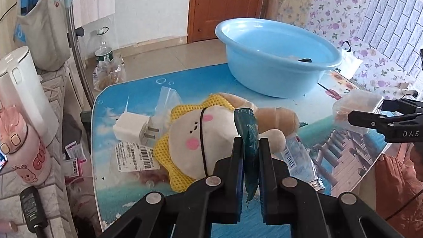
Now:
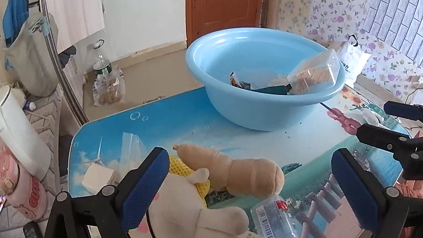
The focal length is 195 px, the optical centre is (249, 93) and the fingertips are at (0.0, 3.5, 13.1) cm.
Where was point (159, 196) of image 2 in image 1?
[212, 118]
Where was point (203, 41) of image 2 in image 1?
[228, 23]
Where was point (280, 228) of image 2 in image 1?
[301, 156]
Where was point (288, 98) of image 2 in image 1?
[301, 63]
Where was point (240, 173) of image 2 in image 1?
[265, 116]
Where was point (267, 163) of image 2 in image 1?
[287, 110]
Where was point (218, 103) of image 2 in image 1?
[240, 71]
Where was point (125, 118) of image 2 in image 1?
[152, 82]
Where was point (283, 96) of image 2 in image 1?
[297, 61]
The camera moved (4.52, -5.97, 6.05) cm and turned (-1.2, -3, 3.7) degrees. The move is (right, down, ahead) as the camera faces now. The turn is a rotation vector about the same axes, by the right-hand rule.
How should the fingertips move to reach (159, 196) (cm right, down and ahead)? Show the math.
In image 1: (212, 118)
Lens distortion: too large to triangulate
Estimated depth ≈ 12.1 cm
Right of the camera ≈ -6.9 cm
Down from the camera ≈ 7.8 cm
From the fingertips = (right, down, depth) − fingertips = (-6.9, 7.8, 12.1) − (0.0, 3.5, 13.1) = (-6.9, 4.3, -1.0) cm
Is that point where the fingertips would close? no
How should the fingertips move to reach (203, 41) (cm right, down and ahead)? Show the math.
In image 1: (228, 23)
Lens distortion: small
With the camera's turn undone = (228, 23) rotated by (1.2, 3, -3.7) degrees = (234, 20)
Disparity in x = 234 − 203 = 31 px
Pixels from centre = 234 − 249 = -15 px
Depth = (focal length × move right − pixels from centre × move ahead) ÷ disparity = (195 × 4.52 − (-15) × 6.05) ÷ 31 = (881.4 − (-90.75)) ÷ 31 = 972.15 ÷ 31 = 31.4 cm
Right of the camera ≈ -7.8 cm
Down from the camera ≈ -8.8 cm
From the fingertips = (right, down, depth) − fingertips = (-7.8, -8.8, 31.4) − (0.0, 3.5, 13.1) = (-7.8, -12.3, 18.3) cm
Is that point where the fingertips would close? no
